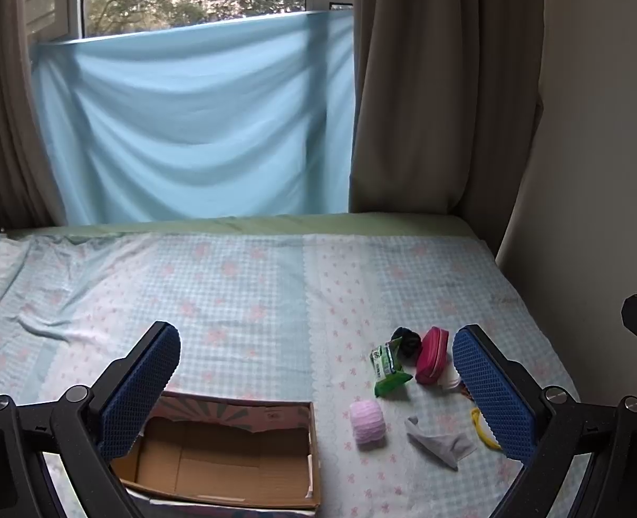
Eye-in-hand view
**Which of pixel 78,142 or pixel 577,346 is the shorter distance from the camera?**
pixel 577,346

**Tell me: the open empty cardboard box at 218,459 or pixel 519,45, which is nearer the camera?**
the open empty cardboard box at 218,459

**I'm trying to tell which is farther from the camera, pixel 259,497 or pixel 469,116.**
pixel 469,116

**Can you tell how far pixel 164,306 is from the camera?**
0.713 m

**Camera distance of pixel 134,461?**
0.405 m

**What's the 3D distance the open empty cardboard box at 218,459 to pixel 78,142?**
1.236 m

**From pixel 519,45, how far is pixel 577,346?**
0.867 m

